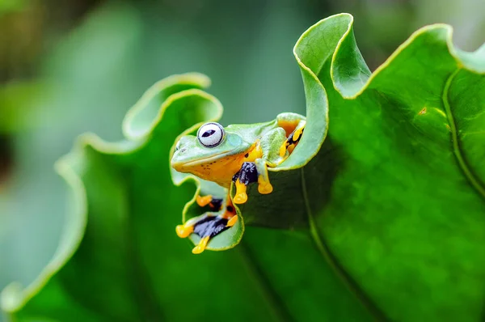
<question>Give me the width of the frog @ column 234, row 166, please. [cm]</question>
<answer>2.6 cm</answer>
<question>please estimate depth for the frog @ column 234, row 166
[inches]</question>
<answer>9.8 in</answer>
